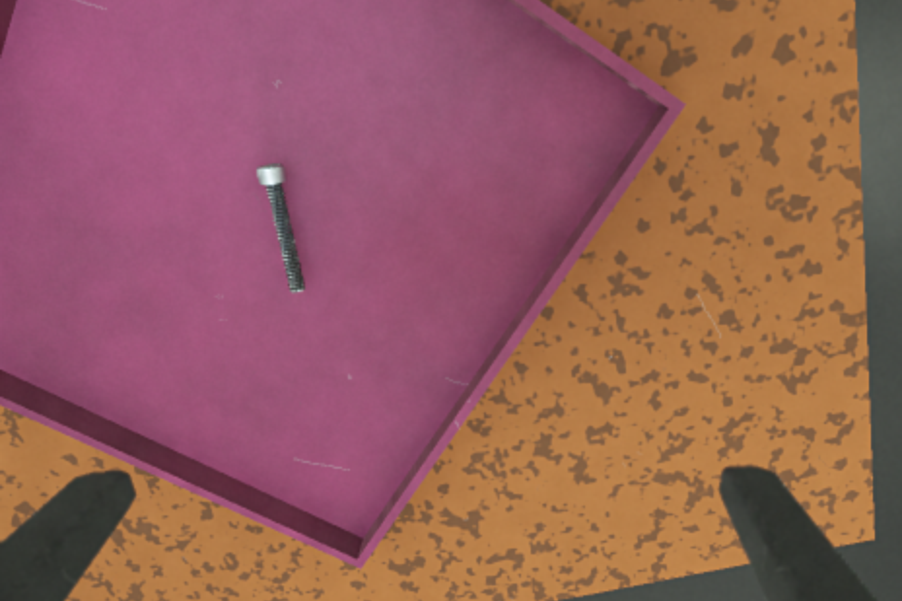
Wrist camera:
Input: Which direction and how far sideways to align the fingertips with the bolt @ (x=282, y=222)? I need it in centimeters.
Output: Left 5.4 cm.
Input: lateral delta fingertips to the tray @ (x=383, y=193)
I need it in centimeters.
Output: Left 2.4 cm.
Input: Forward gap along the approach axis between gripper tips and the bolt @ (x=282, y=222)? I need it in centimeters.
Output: 10.8 cm.
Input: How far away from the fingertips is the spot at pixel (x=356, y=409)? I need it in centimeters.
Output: 13.3 cm.
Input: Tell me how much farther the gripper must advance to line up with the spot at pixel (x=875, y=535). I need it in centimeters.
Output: 10.9 cm.
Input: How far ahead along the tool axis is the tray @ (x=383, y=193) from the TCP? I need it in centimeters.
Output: 11.4 cm.
